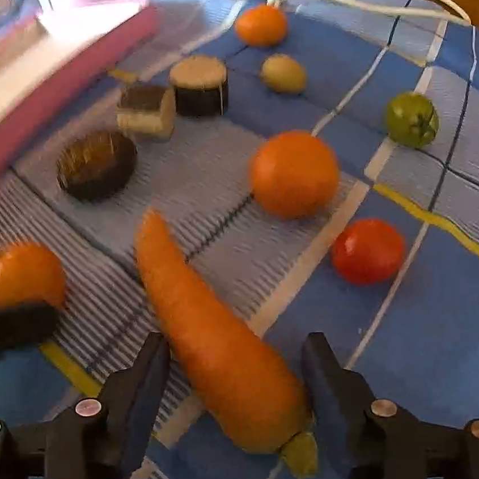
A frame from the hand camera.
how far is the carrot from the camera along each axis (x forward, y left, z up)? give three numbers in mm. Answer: (97, -4, -41)
